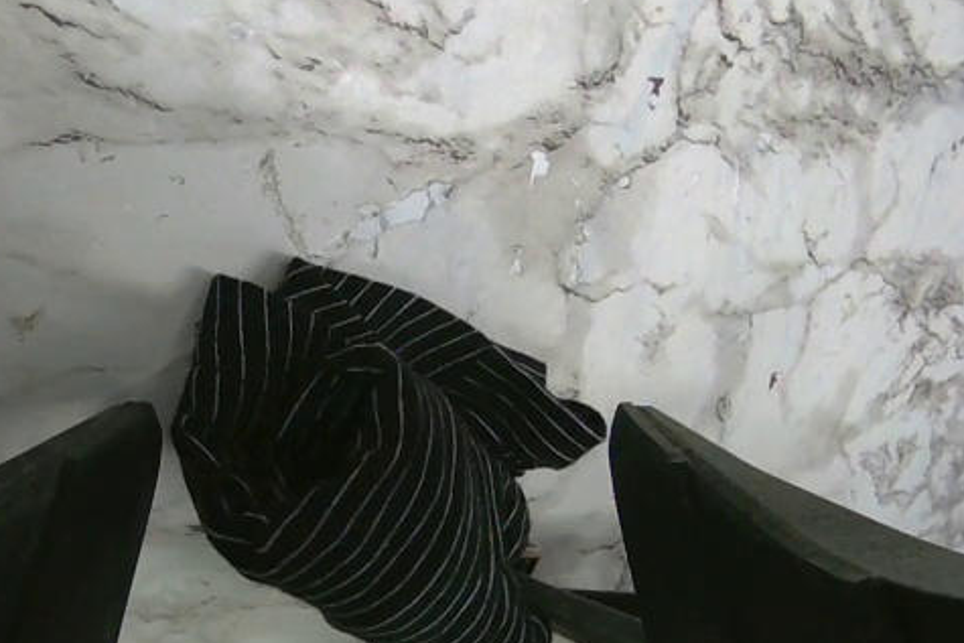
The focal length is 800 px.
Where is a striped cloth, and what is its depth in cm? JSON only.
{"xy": [356, 431], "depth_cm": 16.1}
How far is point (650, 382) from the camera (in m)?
0.273
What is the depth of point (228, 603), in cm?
20.0
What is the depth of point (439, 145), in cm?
19.0
